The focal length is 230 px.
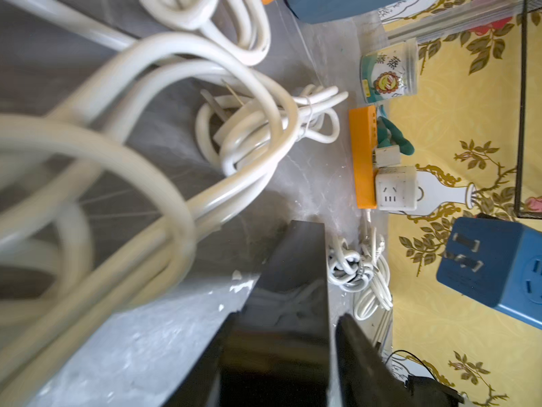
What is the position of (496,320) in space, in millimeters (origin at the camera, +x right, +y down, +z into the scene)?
(594, 287, 561)

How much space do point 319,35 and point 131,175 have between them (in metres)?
0.280

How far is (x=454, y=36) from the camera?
0.561m

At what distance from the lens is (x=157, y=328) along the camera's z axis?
0.123 m

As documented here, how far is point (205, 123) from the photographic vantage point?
5.29 inches

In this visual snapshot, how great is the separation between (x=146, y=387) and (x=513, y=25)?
88.6 centimetres

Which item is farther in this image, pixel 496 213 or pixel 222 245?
pixel 496 213

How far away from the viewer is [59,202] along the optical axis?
0.065m

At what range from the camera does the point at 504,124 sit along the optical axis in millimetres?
517

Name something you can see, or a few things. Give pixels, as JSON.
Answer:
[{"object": "strip", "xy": [293, 268]}]

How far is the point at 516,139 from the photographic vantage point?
50.7 cm

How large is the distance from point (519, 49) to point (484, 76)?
0.250 ft

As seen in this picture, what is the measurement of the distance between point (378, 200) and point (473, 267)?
19.9 cm

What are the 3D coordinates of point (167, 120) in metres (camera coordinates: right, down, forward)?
(-0.055, -0.041, 0.125)

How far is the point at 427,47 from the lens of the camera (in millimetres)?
599

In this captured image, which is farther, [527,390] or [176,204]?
[527,390]

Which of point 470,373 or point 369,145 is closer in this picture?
point 369,145

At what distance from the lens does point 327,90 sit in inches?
7.74
